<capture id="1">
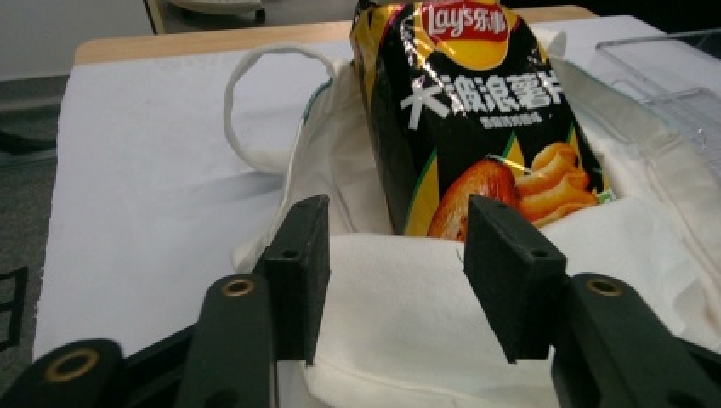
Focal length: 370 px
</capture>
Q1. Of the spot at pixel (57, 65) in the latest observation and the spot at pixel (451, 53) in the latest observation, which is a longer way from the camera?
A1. spot at pixel (57, 65) in the latest observation

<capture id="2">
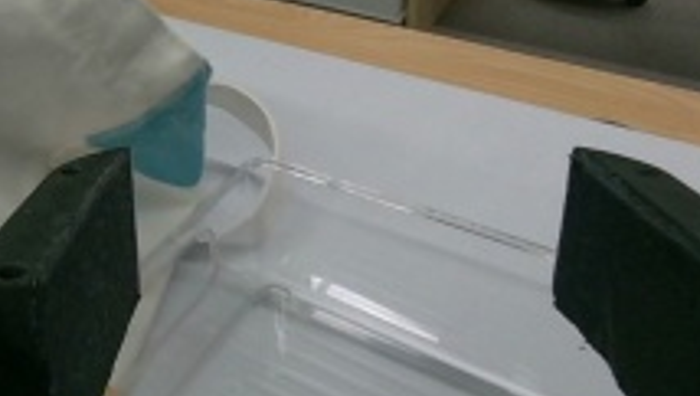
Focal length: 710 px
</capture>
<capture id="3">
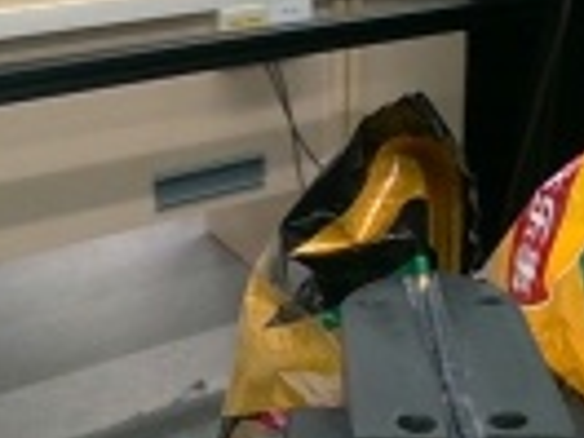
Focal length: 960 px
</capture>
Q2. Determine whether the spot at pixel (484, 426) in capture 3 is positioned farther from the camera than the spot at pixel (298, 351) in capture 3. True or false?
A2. false

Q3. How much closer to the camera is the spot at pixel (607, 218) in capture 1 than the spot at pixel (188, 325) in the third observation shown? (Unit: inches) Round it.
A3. 70

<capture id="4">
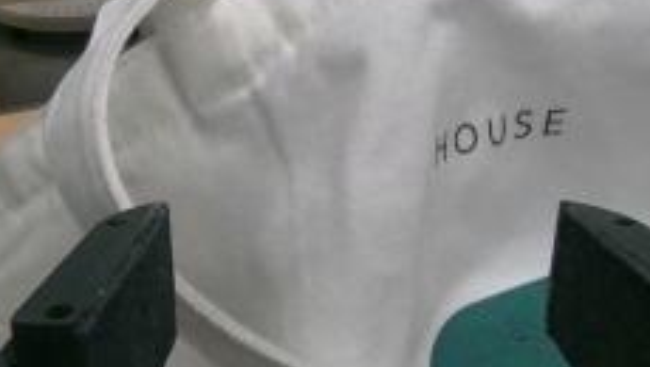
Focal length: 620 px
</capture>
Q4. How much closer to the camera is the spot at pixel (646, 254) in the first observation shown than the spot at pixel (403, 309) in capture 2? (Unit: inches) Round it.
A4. 6

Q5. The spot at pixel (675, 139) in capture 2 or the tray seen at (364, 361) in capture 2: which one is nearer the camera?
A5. tray seen at (364, 361) in capture 2

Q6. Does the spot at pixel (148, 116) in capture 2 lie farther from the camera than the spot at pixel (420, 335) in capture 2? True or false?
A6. false

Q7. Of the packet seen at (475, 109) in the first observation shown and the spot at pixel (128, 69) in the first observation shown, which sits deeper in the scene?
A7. spot at pixel (128, 69) in the first observation shown

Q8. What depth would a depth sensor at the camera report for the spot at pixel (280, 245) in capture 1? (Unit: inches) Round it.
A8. 3

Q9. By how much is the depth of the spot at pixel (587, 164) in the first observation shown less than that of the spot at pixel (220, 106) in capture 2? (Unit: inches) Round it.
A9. 10

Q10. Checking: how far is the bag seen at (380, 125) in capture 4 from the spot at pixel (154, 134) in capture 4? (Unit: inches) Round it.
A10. 3

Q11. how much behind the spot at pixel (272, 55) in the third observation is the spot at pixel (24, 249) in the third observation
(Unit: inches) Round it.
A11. 11

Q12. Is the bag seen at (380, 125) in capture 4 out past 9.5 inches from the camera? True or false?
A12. false

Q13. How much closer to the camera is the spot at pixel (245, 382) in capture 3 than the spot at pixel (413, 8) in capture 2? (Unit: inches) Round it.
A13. 56

